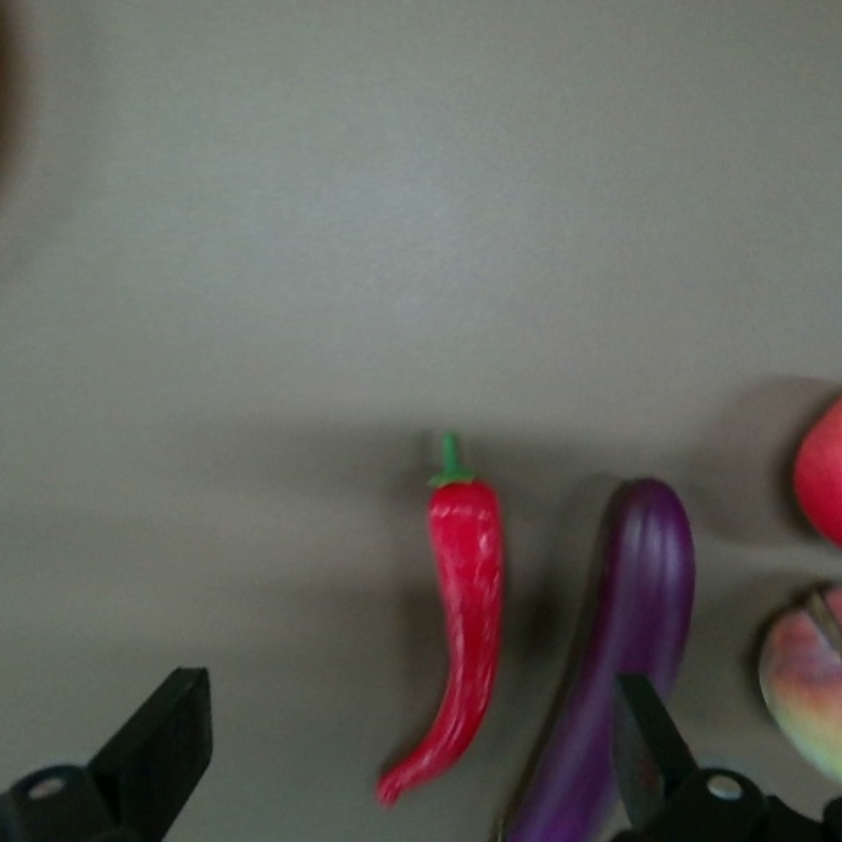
> If the red chili pepper at (463,516) and the eggplant at (639,606) were accidentally swapped, on which side of the eggplant at (639,606) would the red chili pepper at (463,516) then be, right or left? Format: JSON
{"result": "right"}
> Should I advise someone starting from the eggplant at (639,606) to search to the right in the image for the red chili pepper at (463,516)? Format: JSON
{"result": "no"}
